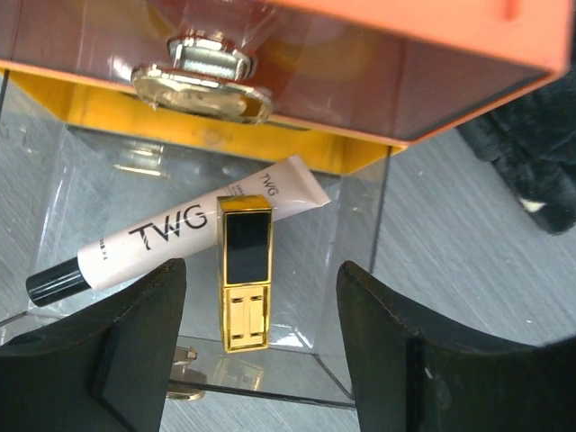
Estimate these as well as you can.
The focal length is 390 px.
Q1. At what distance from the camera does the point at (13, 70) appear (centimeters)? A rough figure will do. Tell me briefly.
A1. About 14 cm.

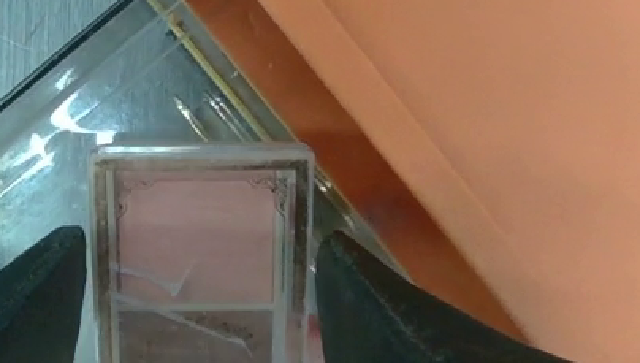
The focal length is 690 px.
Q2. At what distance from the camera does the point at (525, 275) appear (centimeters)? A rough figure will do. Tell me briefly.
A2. About 13 cm.

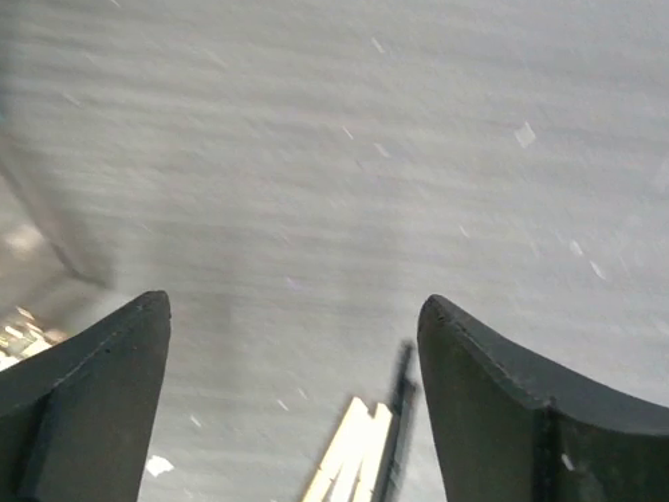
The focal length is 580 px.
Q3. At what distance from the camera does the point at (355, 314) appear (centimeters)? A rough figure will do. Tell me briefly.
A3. About 31 cm.

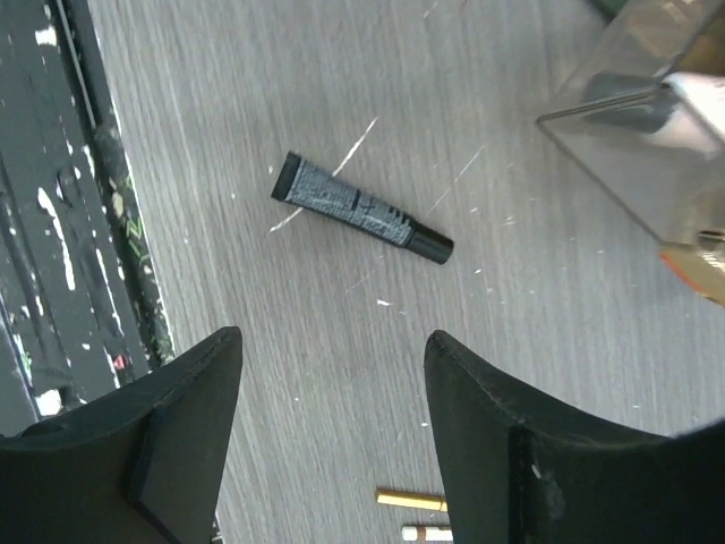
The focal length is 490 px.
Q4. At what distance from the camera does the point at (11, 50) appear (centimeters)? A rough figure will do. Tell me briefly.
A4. About 21 cm.

